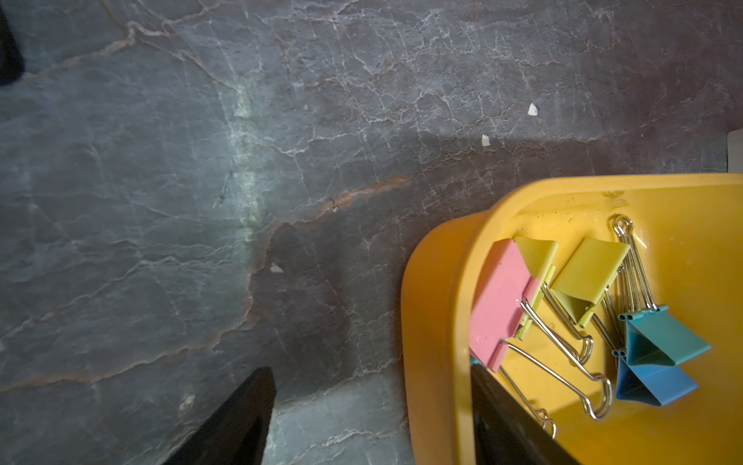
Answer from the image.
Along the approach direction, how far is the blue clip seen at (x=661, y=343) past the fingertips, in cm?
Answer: About 5.9cm
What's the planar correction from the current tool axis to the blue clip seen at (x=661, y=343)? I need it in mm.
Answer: 193mm right, then 51mm down
